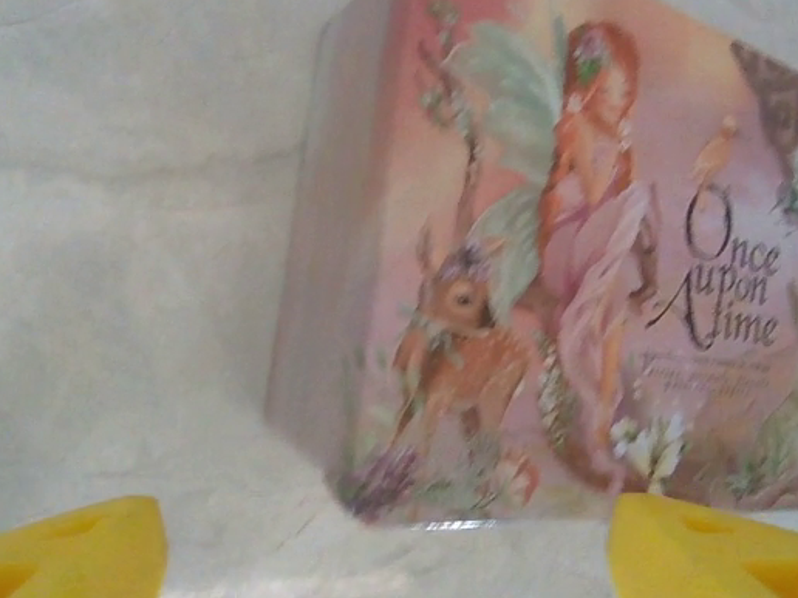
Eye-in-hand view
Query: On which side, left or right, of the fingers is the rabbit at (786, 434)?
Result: My answer: right.
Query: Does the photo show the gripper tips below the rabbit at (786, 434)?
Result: Yes.
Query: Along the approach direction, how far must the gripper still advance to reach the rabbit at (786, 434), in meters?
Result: Still 0.131 meters.
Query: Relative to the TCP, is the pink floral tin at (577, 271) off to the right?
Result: Yes
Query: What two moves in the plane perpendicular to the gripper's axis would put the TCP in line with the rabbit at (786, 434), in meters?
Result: To line the gripper up with the rabbit at (786, 434) in its own frame, it should move 0.168 meters right and 0.089 meters down.
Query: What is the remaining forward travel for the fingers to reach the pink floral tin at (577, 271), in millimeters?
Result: The pink floral tin at (577, 271) is 111 millimeters ahead.
